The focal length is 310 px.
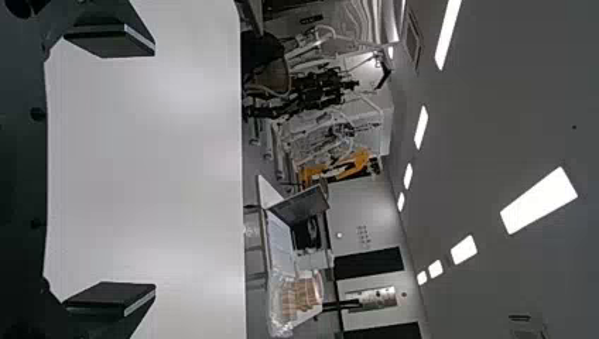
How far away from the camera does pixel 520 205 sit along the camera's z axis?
3006 millimetres

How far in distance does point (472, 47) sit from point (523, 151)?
1348 mm

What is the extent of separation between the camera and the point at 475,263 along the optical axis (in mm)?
4586

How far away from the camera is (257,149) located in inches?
158.07

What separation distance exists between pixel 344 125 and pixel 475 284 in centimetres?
322.9

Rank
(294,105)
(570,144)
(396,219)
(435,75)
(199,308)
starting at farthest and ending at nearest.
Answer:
(396,219)
(435,75)
(294,105)
(570,144)
(199,308)

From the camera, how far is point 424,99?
216.93 inches

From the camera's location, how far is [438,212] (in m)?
6.036

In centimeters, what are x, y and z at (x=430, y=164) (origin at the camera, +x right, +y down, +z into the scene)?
(245.2, -6.9, 596.7)

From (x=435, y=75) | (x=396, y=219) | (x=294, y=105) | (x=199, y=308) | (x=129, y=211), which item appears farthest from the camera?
(x=396, y=219)

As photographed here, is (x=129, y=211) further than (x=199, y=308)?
No

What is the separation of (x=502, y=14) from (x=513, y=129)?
1061 millimetres

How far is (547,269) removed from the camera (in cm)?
280.6

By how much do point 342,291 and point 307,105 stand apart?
728.3cm

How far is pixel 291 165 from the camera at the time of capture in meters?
5.909

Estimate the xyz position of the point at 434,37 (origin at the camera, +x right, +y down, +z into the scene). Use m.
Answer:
(1.903, -1.914, 4.460)

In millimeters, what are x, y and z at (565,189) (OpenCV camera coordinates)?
(2027, 170, 2357)

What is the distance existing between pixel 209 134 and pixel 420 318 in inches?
395.68

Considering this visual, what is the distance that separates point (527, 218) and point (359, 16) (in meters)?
3.781

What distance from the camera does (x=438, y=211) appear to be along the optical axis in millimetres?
6007

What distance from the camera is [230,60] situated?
775mm

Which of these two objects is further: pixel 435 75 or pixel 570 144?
pixel 435 75
